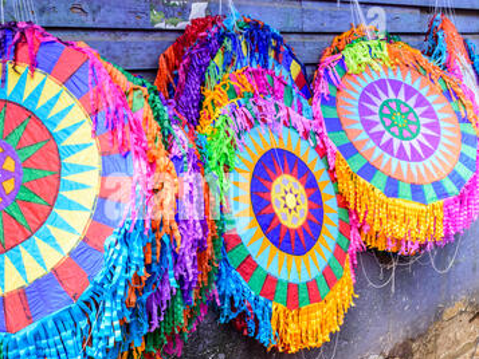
Query: How much farther off is the point at [424, 164] than the point at [63, 205]? (Unit: cm)
Result: 88 centimetres
Query: I wonder if the large circular kite near [267, 188] is further away from the camera than the point at [413, 149]. Return a boolean.
Result: false
Query: Give me the range from the camera to the point at [231, 244]. (Unit: cm)
Result: 247 centimetres
